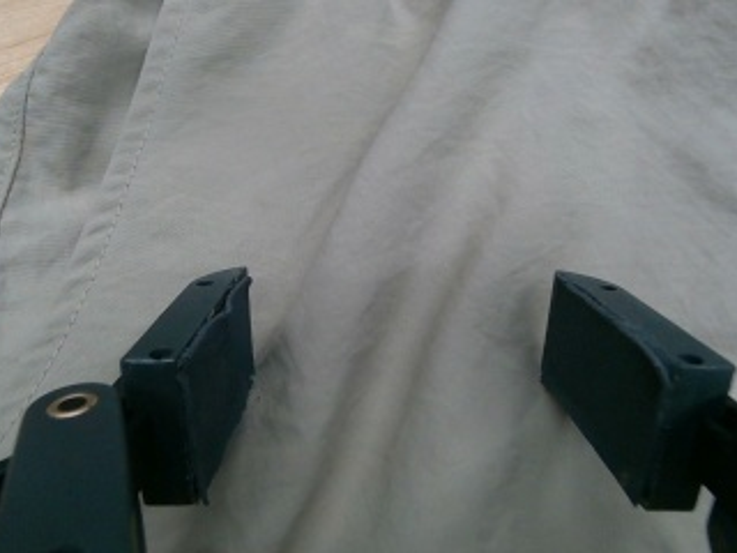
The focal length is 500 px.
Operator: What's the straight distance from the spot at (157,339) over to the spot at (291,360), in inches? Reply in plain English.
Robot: Straight-line distance, the spot at (157,339) to the spot at (291,360): 1.3 in.
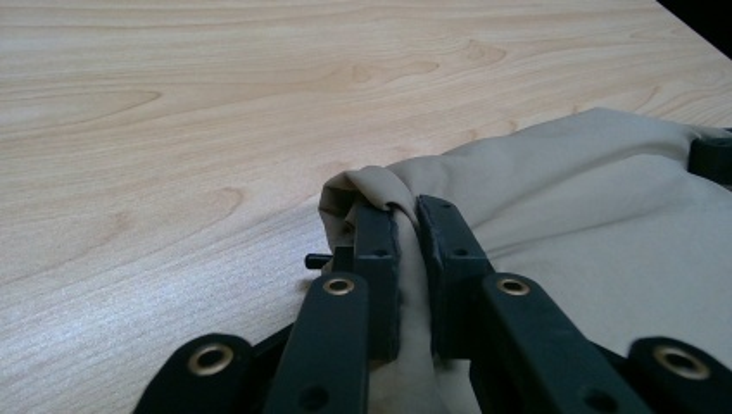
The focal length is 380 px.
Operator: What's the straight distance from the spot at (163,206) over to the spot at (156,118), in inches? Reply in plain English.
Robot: Straight-line distance, the spot at (163,206) to the spot at (156,118): 1.8 in.
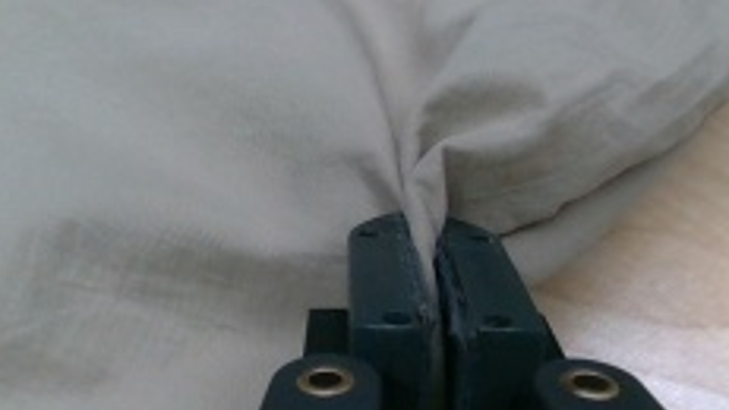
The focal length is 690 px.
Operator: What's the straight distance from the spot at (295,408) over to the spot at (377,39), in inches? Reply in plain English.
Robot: Straight-line distance, the spot at (295,408) to the spot at (377,39): 4.6 in.
